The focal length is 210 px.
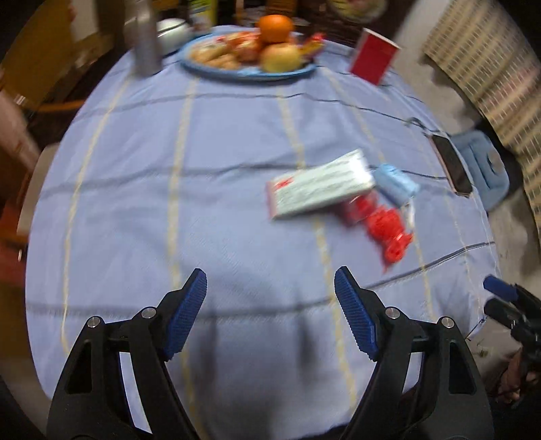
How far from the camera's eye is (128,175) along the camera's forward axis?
211mm

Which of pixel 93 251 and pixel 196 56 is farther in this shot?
pixel 196 56

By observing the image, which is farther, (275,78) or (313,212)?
(275,78)

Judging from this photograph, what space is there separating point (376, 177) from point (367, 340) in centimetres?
24.8

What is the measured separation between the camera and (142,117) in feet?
0.831

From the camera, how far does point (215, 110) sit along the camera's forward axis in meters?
0.280

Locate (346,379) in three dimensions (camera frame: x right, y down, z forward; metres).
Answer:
(0.080, 0.171, 0.159)

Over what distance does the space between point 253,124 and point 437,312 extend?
387 mm

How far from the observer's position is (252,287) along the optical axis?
0.623 ft

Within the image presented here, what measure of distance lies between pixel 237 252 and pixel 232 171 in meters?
0.097

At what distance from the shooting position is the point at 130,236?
184 mm

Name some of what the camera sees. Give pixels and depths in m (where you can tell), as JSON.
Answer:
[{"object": "metal flask", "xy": [144, 41]}, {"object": "crumpled red wrapper", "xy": [385, 227], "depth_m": 0.216}, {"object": "red box", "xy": [372, 56], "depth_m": 0.362}, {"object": "phone", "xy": [451, 164]}, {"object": "blue tablecloth", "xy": [220, 162], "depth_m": 0.240}, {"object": "white flat packet", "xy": [320, 188], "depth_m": 0.198}]

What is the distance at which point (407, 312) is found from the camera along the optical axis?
0.664ft

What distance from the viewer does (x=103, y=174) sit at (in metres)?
0.204

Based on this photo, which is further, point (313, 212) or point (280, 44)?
point (280, 44)

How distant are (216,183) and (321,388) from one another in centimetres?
25.0

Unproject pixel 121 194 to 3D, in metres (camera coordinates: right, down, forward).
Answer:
(-0.177, -0.027, 0.200)

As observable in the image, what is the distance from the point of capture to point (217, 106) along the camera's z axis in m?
0.284
